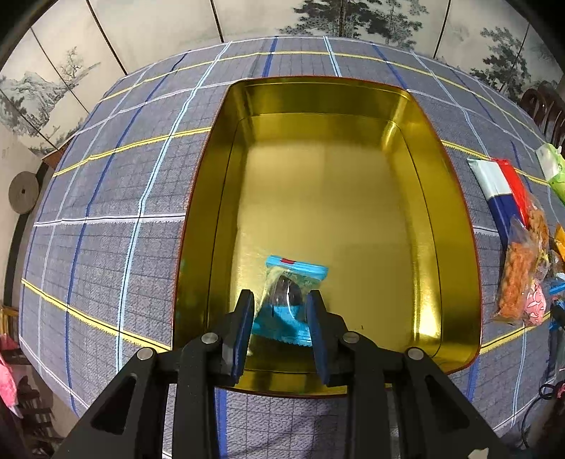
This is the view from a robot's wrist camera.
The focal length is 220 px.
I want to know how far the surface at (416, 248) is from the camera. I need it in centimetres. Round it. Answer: 15 centimetres
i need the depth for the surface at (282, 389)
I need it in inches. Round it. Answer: 3 inches
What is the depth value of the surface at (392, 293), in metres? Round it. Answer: 0.14 metres
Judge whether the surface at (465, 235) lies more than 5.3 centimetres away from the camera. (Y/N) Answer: Y
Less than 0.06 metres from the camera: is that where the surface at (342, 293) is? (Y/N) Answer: N
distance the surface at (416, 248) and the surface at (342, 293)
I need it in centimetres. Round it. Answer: 7 centimetres
